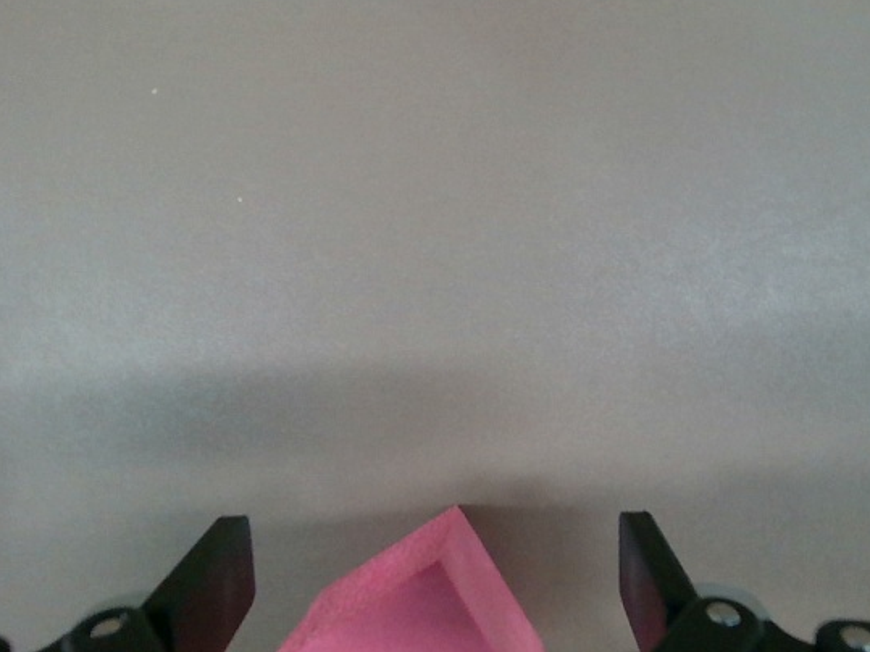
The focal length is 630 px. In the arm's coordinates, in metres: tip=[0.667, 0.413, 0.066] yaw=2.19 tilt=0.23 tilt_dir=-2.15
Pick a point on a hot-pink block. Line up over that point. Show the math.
Hot-pink block: pixel (430, 610)
Where the gripper would land: (463, 474)
Gap right in the picture ≈ -0.004 m
Gap up in the picture ≈ -0.026 m
Picture right, in the arm's axes = (cos(yaw), sin(yaw)) = (cos(2.19), sin(2.19)) = (-0.580, 0.814)
Picture up, in the arm's axes = (-sin(yaw), cos(yaw)) = (-0.814, -0.580)
Move = gap right * picture right + gap up * picture up = -0.004 * (-0.580, 0.814) + (-0.026) * (-0.814, -0.580) = (0.023, 0.012) m
New position = tip + move = (0.667, 0.413) + (0.023, 0.012) = (0.690, 0.425) m
Distance to move = sqrt(0.023^2 + 0.012^2) = 0.026 m
Lined up before moving (within 0.02 m)? 0.026 >= 0.02, so no
